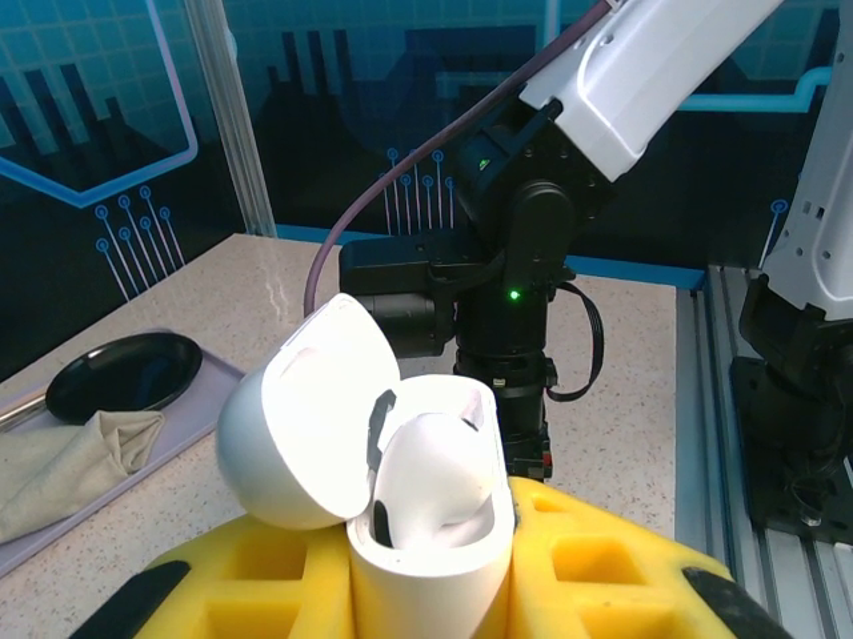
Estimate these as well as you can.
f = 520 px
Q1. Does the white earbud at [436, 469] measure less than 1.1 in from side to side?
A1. Yes.

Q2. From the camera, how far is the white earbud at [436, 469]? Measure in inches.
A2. 2.5

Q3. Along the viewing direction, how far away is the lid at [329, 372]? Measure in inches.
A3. 3.0

